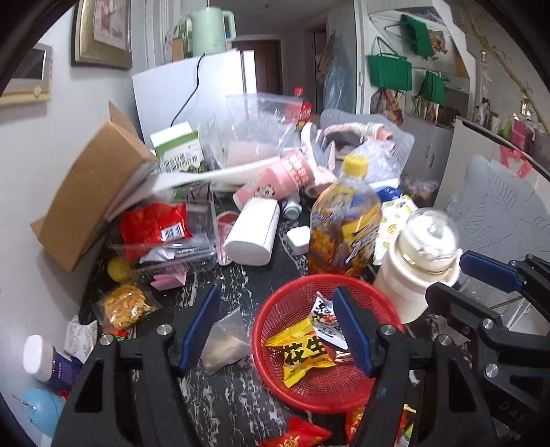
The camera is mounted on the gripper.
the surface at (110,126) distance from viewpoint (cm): 20
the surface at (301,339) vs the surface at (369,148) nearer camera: surface at (301,339)
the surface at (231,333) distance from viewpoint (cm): 21
